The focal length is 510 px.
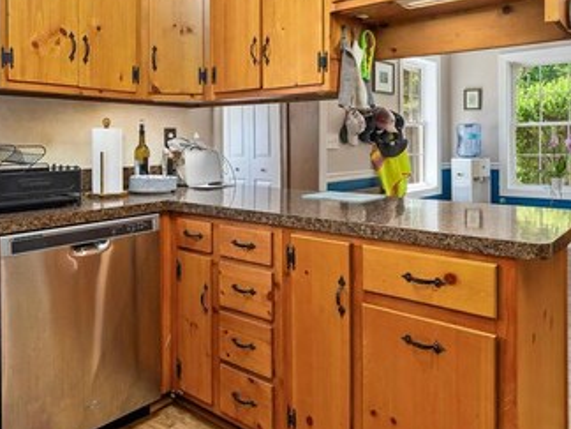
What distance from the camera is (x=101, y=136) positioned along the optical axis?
2.38 m

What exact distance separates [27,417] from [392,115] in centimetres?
188

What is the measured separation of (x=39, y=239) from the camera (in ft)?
6.12

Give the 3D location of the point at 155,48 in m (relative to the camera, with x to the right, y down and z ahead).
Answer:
(-0.66, -0.85, 2.55)

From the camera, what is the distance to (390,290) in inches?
62.7

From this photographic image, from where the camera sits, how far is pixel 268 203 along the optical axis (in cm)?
214

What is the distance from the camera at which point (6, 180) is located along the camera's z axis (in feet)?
6.26

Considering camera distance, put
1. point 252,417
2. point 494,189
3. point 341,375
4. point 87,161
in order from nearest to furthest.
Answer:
point 341,375 → point 252,417 → point 87,161 → point 494,189

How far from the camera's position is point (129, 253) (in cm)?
214

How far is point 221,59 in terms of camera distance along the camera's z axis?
8.52 ft

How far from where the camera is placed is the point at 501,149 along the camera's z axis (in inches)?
242

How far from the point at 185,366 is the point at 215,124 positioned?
1.64 m

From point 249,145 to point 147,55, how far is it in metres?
1.74

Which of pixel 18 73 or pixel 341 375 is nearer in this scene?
pixel 341 375

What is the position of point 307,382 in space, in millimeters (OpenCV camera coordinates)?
(79, 575, 1882)

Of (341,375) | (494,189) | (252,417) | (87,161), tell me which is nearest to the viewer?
(341,375)

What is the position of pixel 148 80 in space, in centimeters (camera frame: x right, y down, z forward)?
(-70, -69, 256)

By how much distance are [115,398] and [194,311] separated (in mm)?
446

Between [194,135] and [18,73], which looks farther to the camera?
[194,135]

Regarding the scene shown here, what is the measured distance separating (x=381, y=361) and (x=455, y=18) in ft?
4.84

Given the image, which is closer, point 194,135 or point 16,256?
point 16,256

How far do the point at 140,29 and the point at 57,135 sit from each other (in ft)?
2.20

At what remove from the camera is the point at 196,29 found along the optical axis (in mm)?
2614
